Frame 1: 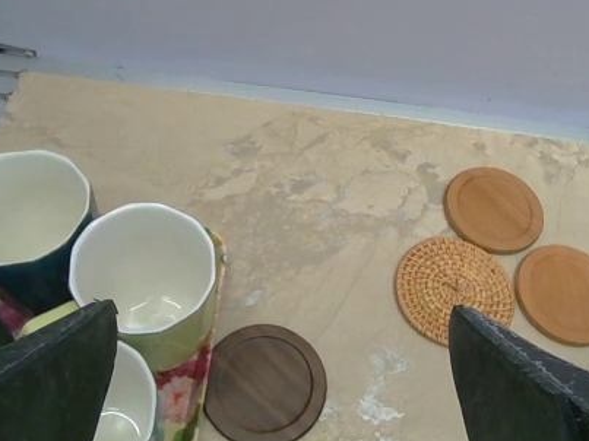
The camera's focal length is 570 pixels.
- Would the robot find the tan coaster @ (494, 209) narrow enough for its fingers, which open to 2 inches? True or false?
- false
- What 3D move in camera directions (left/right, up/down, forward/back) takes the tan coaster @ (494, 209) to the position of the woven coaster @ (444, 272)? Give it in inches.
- left: 2.1 inches, down: 2.1 inches and back: 1.5 inches
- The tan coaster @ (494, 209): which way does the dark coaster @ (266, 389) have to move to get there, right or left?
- right
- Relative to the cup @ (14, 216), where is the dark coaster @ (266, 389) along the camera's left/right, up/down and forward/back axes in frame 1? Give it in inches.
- right: 6.3 inches, down: 4.8 inches and forward: 1.6 inches
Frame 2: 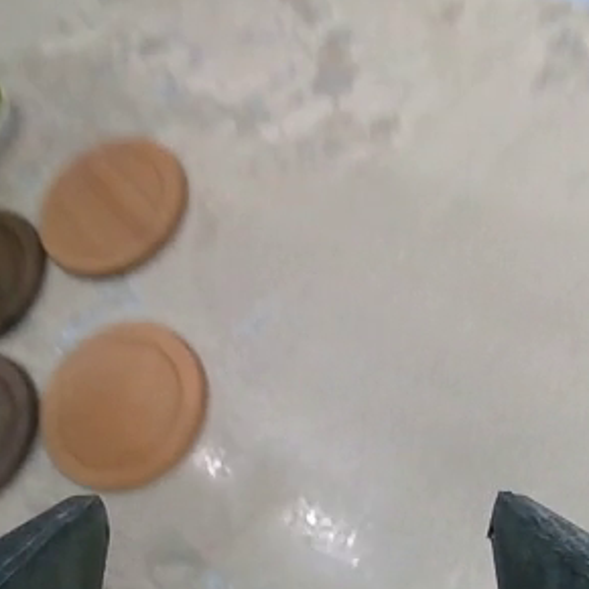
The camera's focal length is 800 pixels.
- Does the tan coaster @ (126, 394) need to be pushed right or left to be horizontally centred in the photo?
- right
